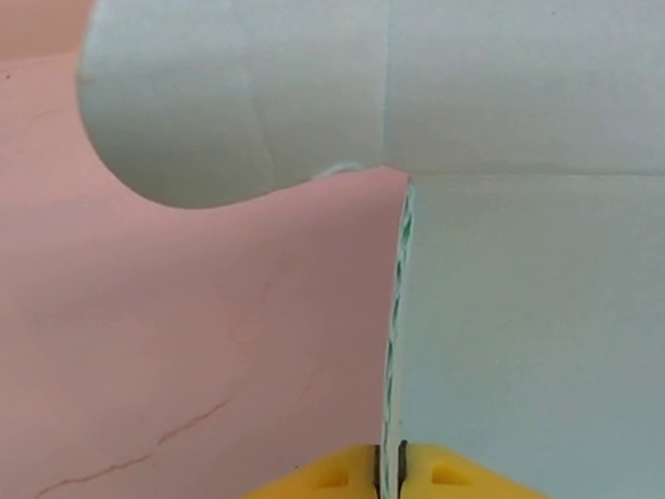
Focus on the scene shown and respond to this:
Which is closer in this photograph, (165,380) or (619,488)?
(619,488)

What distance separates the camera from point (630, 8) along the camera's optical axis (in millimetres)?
60

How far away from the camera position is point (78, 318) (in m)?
0.249

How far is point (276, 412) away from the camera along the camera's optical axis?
0.217 metres

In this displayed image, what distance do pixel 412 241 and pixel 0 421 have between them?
192mm

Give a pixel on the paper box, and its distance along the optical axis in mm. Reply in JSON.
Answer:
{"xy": [637, 329], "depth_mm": 94}

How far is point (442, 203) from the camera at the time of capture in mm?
76

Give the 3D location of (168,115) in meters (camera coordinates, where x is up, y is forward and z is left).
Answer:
(0.014, 0.065, 0.017)

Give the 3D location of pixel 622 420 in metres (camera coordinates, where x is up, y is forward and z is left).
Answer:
(-0.032, 0.112, -0.054)

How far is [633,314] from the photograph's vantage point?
0.301ft

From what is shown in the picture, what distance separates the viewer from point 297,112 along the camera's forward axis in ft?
0.218

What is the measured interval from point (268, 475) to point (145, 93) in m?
0.163

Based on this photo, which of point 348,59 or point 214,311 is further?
point 214,311

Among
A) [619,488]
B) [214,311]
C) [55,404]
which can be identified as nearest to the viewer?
[619,488]

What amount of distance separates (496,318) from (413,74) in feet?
0.140

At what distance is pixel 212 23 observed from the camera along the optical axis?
0.199 ft

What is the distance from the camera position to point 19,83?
37.2 cm

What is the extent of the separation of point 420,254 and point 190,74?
0.037m
